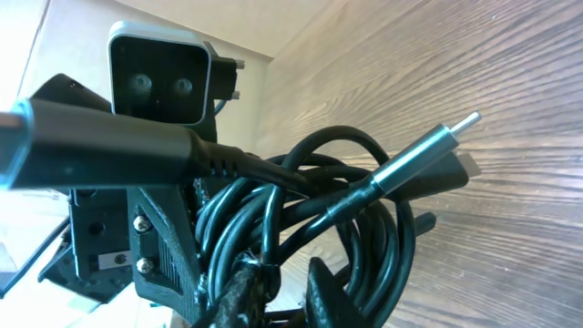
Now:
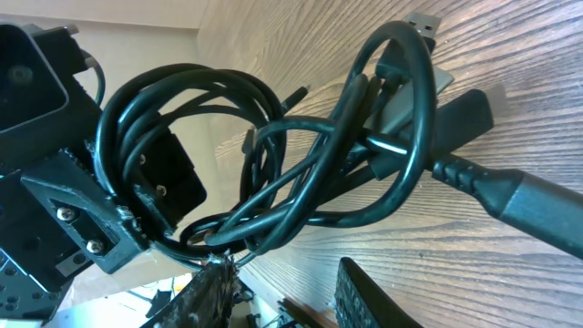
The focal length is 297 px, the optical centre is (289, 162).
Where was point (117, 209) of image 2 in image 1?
moved
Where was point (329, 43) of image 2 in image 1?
[405, 117]
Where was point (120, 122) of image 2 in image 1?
moved
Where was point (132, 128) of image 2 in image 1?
moved
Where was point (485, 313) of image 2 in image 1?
out of view
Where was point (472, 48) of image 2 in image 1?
[548, 172]
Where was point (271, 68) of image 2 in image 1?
[339, 118]
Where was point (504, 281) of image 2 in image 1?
out of view
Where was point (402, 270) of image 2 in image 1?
out of view
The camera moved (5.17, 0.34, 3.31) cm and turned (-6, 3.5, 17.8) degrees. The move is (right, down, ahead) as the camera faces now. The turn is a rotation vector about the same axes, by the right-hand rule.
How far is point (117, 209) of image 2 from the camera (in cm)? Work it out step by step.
Same point in image 1: it moved, so can't triangulate
Depth by eye ≈ 10.6 cm
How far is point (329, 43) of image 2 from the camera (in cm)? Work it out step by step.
Same point in image 1: (405, 117)
Lens distortion: small
Corrected for the turn = (405, 117) rotated by (6, -3.5, -17.8) degrees = (364, 55)
Shift in x = 364 - 329 = 35 px
Pixels from centre = 364 - 289 = 75 px
Depth = (focal length * move right - pixels from centre * move ahead) / shift = (297 * 5.17 - 75 * 3.31) / 35 = (1535.49 - 248.25) / 35 = 1287.24 / 35 = 36.8 cm
